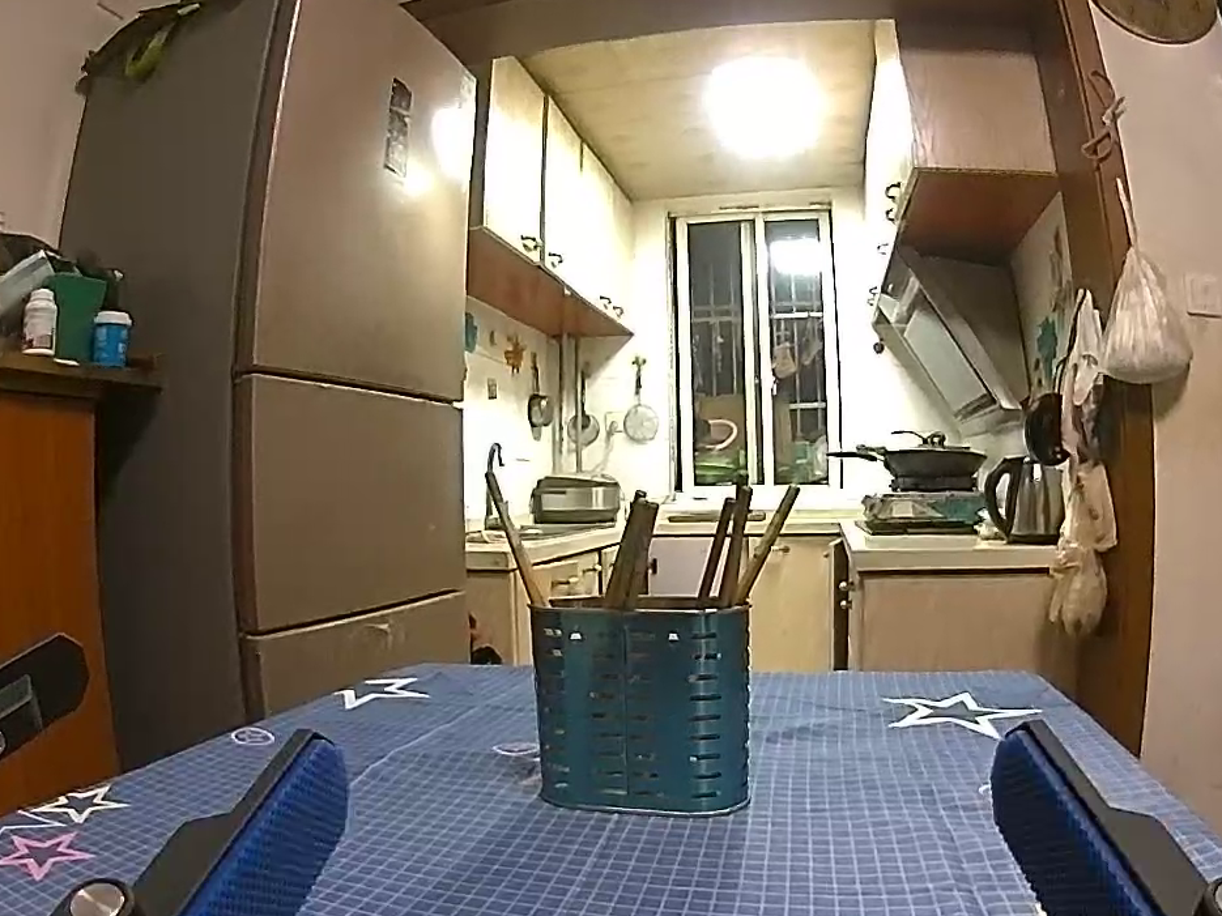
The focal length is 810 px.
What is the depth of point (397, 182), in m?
1.229
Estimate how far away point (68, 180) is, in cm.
112.8
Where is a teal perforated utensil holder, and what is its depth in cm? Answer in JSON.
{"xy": [641, 703], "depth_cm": 50.6}
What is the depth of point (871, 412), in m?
3.568
